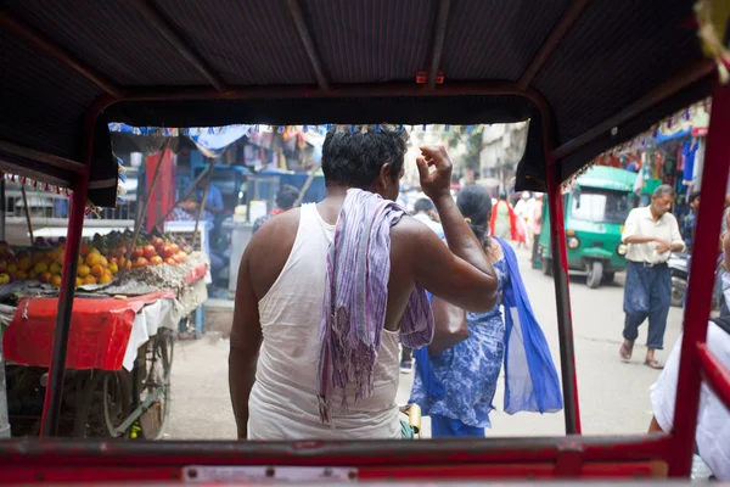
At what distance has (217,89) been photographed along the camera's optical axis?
211cm

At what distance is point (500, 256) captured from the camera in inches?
137

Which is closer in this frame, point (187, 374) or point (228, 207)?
point (187, 374)

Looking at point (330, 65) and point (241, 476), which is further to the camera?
point (330, 65)

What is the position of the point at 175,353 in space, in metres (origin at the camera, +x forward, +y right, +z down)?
(6.78, -2.32, 1.35)

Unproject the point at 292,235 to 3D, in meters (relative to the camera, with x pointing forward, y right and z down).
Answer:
(1.76, -0.23, -0.03)

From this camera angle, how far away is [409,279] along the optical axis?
5.66 feet

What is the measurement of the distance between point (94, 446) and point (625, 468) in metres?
1.03

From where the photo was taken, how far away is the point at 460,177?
121 ft

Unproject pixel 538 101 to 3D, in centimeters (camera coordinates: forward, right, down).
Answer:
(210, 66, -54)

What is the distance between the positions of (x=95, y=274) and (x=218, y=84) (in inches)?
118

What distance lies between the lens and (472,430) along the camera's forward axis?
3240mm

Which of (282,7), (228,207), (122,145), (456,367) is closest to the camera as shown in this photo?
(282,7)

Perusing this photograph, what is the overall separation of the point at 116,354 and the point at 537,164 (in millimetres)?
2606

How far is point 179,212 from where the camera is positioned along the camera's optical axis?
9422mm

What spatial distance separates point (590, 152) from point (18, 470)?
1.81 metres

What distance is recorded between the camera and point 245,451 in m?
1.06

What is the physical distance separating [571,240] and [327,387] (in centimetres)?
1093

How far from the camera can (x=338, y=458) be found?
106 cm

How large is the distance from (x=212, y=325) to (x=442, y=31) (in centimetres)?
687

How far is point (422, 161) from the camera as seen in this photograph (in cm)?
203

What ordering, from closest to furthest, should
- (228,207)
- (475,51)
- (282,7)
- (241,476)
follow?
(241,476) → (282,7) → (475,51) → (228,207)
